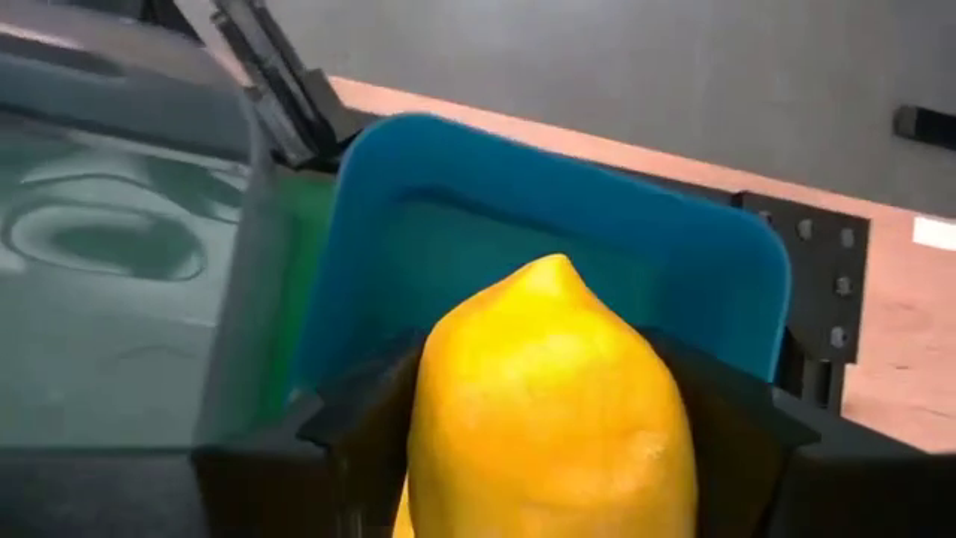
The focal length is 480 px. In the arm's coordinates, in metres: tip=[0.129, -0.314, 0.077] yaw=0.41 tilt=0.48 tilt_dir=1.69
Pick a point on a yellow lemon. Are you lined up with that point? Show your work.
Yellow lemon: at (553, 404)
Where the gripper would land: (520, 352)
Error right in the picture ≈ -0.004 m
Error up in the picture ≈ -0.005 m
Picture right, in the arm's axes = (cos(yaw), sin(yaw)) = (cos(0.41), sin(0.41)) = (0.917, 0.399)
Picture up, in the arm's axes = (-sin(yaw), cos(yaw)) = (-0.399, 0.917)
Move = error right × picture right + error up × picture up = -0.004 × (0.917, 0.399) + (-0.005) × (-0.399, 0.917) = (-0.002, -0.006) m
New position = tip + move = (0.129, -0.314) + (-0.002, -0.006) = (0.127, -0.320) m
Distance to move = √((-0.002)² + (-0.006)²) = 0.006 m
Lined up (within 0.02 m)? 0.006 < 0.02, so yes
